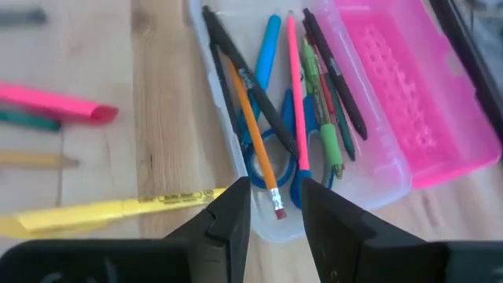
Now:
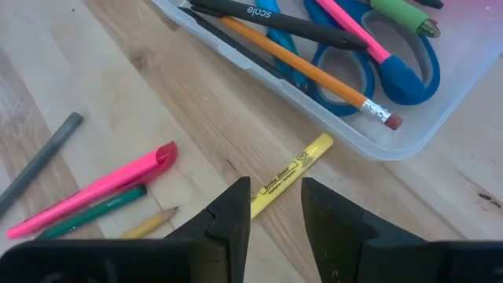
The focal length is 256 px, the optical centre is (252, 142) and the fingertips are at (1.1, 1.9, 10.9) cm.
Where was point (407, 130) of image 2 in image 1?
[285, 223]
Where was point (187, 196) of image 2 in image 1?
[94, 159]
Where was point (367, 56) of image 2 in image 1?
[295, 159]
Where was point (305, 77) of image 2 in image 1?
[250, 140]
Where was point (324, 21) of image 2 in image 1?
[288, 118]
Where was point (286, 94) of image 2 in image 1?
[231, 147]
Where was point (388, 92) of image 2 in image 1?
[292, 190]
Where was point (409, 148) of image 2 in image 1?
[277, 237]
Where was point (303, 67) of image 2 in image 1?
[254, 134]
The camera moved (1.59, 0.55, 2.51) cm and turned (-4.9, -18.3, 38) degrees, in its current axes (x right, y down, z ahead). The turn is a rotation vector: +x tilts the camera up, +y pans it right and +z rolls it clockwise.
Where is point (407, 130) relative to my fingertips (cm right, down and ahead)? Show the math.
Same point in image 1: (285, 223)
Lens distortion: small
Corrected for the turn = (285, 223) rotated by (4.9, 18.3, -38) degrees = (410, 140)
Disparity in y = 140 − 130 = 10 px
Pixels from centre = 140 − 142 = -2 px
Depth = (focal length × move down − pixels from centre × move ahead) / disparity = (256 × 0.55 − (-2) × 2.51) / 10 = (140.8 − (-5.02)) / 10 = 145.82 / 10 = 14.6 cm
Right of the camera ≈ 9.0 cm
Down from the camera ≈ -0.7 cm
Offset = (right, down, depth) − fingertips = (9.0, -0.7, 14.6) − (1.1, 1.9, 10.9) = (7.9, -2.6, 3.7) cm
Between the fingers? no
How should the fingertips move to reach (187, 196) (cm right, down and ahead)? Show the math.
Same point in image 1: (94, 159)
Lens distortion: small
Corrected for the turn = (94, 159) rotated by (4.9, 18.3, -38) degrees = (218, 195)
Disparity in x = 218 − 187 = 31 px
Pixels from centre = 218 − 252 = -34 px
Depth = (focal length × move right − pixels from centre × move ahead) / disparity = (256 × 1.59 − (-34) × 2.51) / 31 = (407.04 − (-85.34)) / 31 = 492.38 / 31 = 15.9 cm
Right of the camera = (x − centre x) × depth / focal length = (187 − 252) × 15.9 / 256 = -4.0 cm
Down from the camera = (y − centre y) × depth / focal length = (196 − 142) × 15.9 / 256 = 3.4 cm
Offset = (right, down, depth) − fingertips = (-4.0, 3.4, 15.9) − (1.1, 1.9, 10.9) = (-5.1, 1.5, 5.0) cm
Between the fingers? no
